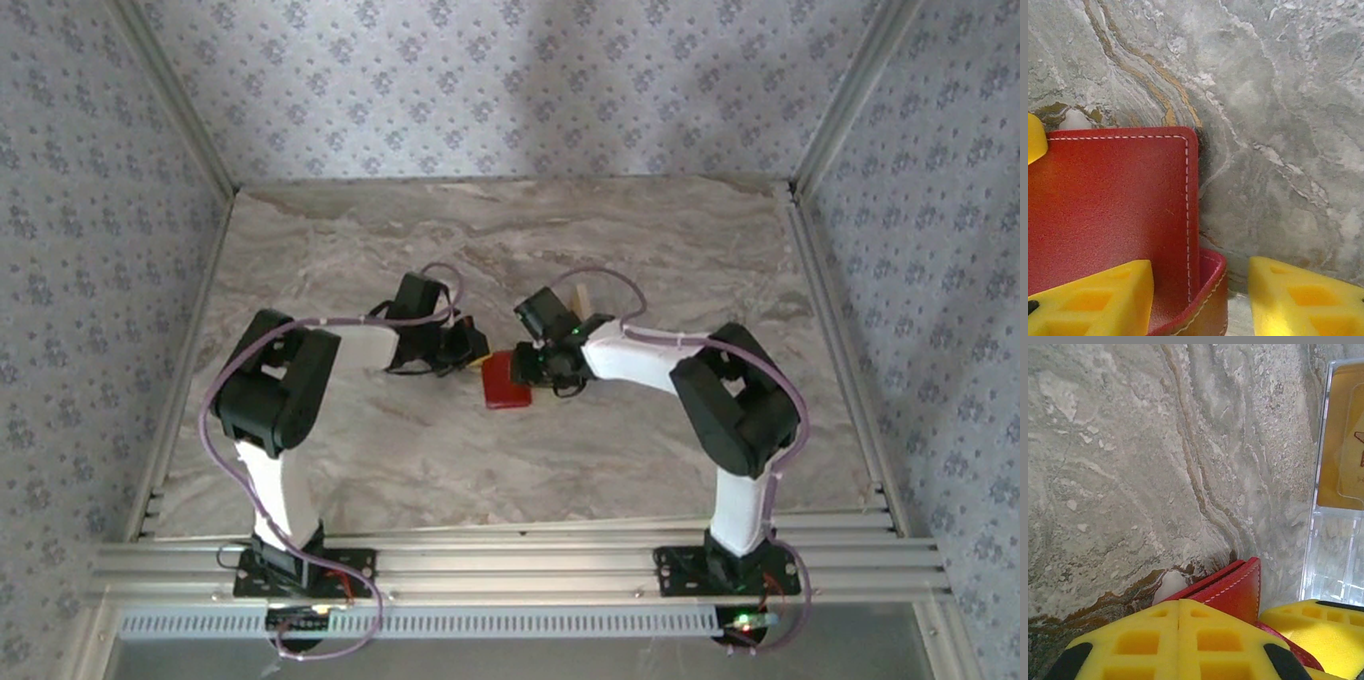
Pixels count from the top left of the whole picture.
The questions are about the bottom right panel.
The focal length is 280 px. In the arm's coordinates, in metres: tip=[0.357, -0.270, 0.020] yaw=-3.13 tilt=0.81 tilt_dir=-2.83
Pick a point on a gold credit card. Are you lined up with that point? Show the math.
Gold credit card: at (1357, 435)
Going straight down, the gripper lands at: (1157, 604)
Error right in the picture ≈ 0.152 m
Error up in the picture ≈ 0.062 m
Picture right, in the arm's axes = (cos(yaw), sin(yaw)) = (cos(-3.13), sin(-3.13)) = (-1.000, -0.012)
Picture up, in the arm's axes = (-sin(yaw), cos(yaw)) = (0.012, -1.000)
Move = error right * picture right + error up * picture up = 0.152 * (-1.000, -0.012) + 0.062 * (0.012, -1.000) = (-0.151, -0.064) m
Target = tip + move = (0.357, -0.270) + (-0.151, -0.064) = (0.206, -0.334) m
Distance to move = sqrt((-0.151)^2 + (-0.064)^2) = 0.164 m
Lined up (within 0.02 m)? 0.164 >= 0.02, so no
